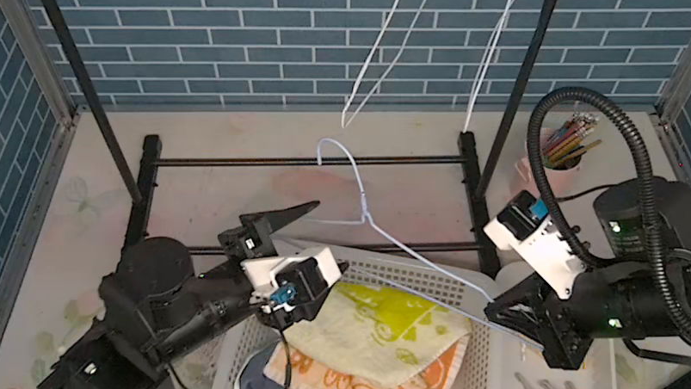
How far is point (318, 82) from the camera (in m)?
1.23
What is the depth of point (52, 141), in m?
1.24
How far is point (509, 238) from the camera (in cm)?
55.7
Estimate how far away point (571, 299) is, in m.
0.54
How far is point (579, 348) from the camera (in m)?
0.55
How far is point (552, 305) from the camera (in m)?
0.53
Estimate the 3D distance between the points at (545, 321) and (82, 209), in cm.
83.2
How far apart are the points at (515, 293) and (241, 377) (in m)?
0.40
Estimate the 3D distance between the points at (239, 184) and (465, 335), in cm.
47.4
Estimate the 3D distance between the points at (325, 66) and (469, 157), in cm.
31.5
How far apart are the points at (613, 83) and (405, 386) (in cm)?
77.0
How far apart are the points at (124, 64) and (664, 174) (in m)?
1.02
